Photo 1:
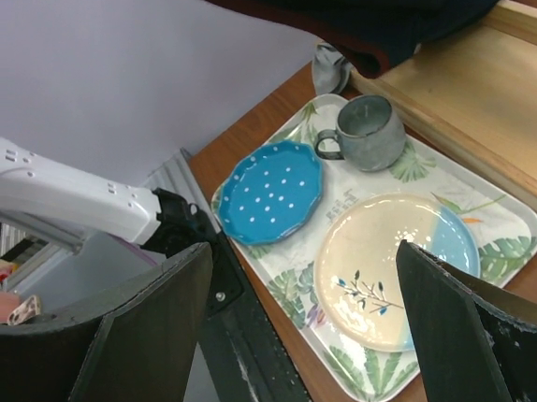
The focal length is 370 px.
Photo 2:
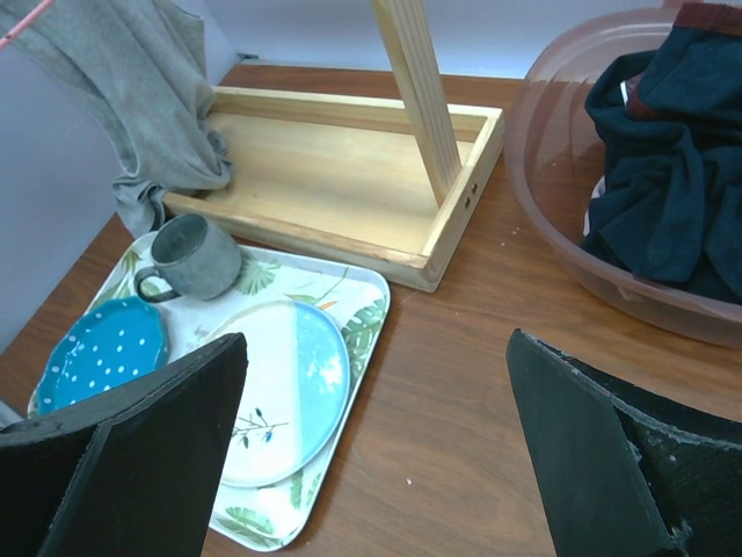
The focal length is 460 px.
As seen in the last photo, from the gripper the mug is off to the left.
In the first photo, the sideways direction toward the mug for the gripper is right.
